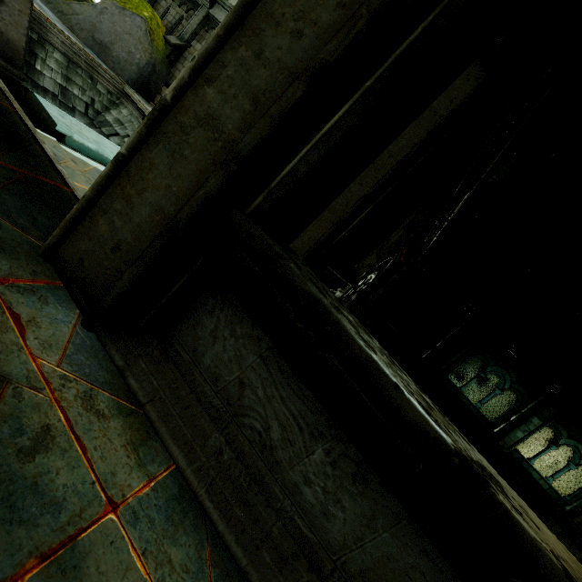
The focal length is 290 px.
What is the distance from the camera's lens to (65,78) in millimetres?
9195

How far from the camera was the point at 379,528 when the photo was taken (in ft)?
3.96

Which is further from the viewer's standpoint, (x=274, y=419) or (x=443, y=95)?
(x=443, y=95)

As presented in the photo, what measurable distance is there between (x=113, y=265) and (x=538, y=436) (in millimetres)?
31243

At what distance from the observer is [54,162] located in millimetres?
2545

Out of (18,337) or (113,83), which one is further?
(113,83)

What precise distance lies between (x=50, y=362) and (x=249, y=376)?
2.74 feet

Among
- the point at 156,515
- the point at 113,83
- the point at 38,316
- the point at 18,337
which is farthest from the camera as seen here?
the point at 113,83

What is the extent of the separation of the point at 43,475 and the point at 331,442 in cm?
104

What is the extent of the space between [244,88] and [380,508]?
6.27ft

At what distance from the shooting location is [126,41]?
1107cm

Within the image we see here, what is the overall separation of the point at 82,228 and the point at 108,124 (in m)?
11.6

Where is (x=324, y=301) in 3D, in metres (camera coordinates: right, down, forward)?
(0.14, 0.04, 1.24)

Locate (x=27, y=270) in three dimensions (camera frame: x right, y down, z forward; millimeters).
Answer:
(-1322, -103, 1461)

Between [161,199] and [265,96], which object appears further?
[161,199]

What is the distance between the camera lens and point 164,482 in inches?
47.6

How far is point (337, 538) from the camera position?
125 centimetres

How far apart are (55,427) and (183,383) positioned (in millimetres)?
511

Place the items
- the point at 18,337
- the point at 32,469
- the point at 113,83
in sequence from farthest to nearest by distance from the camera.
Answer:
1. the point at 113,83
2. the point at 18,337
3. the point at 32,469

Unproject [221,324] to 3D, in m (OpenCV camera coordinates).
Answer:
(-0.36, 0.17, 1.49)

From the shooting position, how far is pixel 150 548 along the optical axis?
3.30 feet

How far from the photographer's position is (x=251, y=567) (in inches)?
45.3

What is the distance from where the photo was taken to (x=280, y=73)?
1262 millimetres
